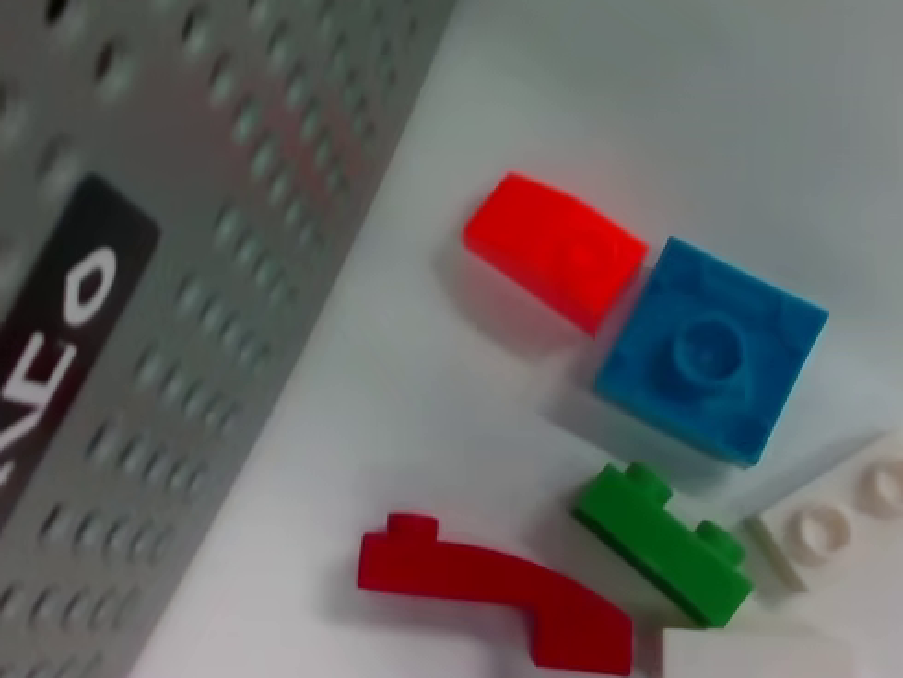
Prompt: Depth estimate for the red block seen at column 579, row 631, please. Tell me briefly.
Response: Maybe 189 millimeters.

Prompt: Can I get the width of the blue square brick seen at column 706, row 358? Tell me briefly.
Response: Around 31 millimeters across.

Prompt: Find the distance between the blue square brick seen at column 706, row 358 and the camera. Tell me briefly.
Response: Around 205 millimeters.

